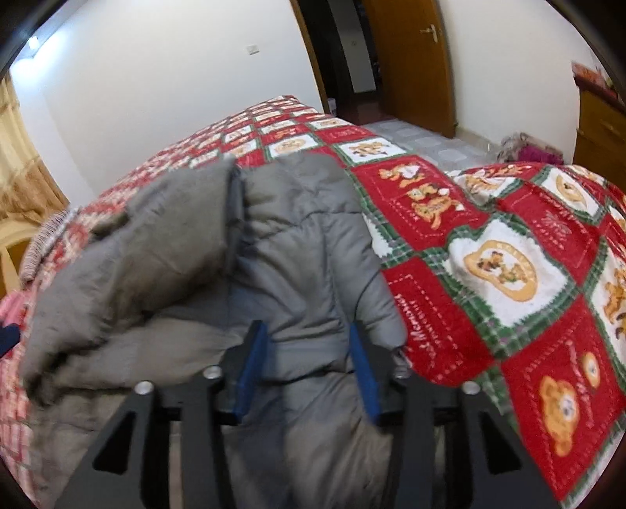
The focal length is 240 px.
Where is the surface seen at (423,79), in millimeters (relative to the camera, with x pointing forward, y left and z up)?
(1312, -936, 1503)

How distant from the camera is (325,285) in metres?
0.138

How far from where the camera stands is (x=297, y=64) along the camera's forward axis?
144.4cm

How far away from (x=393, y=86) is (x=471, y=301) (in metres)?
2.517

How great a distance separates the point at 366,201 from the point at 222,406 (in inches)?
7.70

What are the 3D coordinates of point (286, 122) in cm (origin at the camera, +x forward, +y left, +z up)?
(50.9, 5.1, 35.2)

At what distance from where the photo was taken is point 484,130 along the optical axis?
112.3 cm

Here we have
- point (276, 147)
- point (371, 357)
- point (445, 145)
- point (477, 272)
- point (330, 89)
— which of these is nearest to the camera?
point (371, 357)

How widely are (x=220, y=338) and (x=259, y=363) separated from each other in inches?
1.72

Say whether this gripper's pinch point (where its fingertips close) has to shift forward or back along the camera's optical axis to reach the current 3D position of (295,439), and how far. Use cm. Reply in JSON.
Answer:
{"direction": "back", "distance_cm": 3.8}

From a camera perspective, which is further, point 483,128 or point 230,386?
point 483,128

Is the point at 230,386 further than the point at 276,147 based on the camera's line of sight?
No

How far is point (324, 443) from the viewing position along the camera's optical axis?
87mm

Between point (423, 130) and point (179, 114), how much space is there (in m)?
2.088

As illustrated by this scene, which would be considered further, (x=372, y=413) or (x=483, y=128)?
(x=483, y=128)

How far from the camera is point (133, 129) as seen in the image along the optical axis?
1.349m

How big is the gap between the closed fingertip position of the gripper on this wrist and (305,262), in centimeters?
4.2

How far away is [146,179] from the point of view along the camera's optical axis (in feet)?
1.978

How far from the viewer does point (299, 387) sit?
11.0 centimetres

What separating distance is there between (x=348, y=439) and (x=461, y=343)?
0.072 metres

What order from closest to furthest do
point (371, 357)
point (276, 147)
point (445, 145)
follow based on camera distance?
point (371, 357) → point (276, 147) → point (445, 145)

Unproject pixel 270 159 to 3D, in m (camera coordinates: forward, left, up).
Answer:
(0.346, 0.057, 0.167)

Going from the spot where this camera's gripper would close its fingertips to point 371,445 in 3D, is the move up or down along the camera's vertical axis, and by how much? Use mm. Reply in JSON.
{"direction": "down", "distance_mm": 44}

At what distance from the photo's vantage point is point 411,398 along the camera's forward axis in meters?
0.063

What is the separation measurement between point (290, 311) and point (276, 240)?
0.047 meters

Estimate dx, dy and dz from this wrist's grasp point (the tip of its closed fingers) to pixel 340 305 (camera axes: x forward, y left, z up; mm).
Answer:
(5, -18, 14)

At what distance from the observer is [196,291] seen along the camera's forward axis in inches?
5.46
